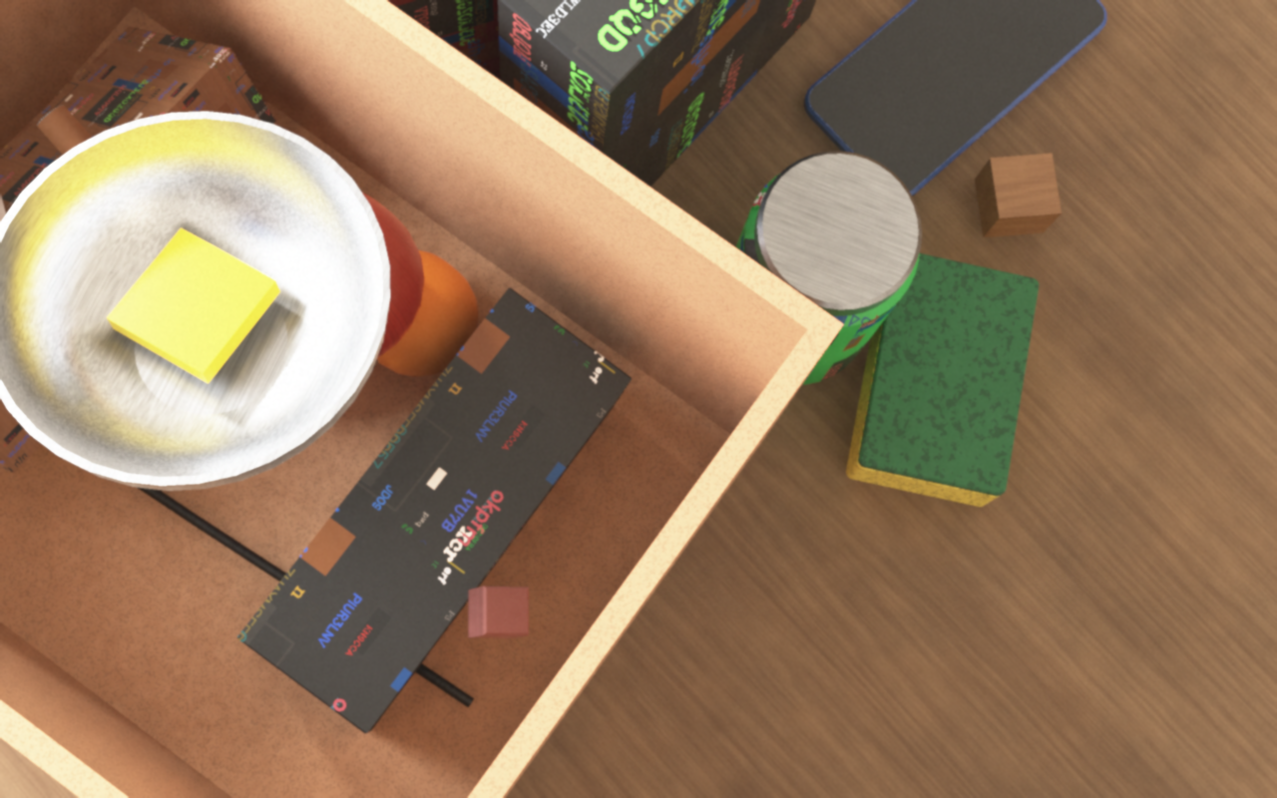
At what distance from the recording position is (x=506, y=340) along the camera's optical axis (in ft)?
2.62

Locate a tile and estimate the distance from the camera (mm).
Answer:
[194,305], 713 mm

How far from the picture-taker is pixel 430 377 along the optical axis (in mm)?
874

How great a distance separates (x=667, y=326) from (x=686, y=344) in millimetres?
13

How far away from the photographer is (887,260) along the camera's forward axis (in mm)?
759

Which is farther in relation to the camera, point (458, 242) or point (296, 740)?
point (458, 242)

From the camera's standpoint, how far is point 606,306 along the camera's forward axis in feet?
2.69

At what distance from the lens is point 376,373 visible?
0.87 meters

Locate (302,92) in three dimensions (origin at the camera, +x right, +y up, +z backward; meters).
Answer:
(-0.159, 0.146, -0.839)

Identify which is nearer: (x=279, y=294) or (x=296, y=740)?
(x=279, y=294)

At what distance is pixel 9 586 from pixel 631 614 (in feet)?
1.17

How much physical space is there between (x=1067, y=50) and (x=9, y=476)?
577mm

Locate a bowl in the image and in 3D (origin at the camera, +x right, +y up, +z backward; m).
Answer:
(115, 240), at (-0.215, 0.065, -0.727)

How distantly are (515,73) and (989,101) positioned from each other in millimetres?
287

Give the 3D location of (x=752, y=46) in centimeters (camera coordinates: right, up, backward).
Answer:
(5.6, 17.1, -86.0)

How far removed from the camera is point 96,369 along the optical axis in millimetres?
716

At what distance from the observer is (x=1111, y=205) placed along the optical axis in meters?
0.92

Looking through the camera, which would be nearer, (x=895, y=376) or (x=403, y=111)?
(x=403, y=111)

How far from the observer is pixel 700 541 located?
86.8 centimetres
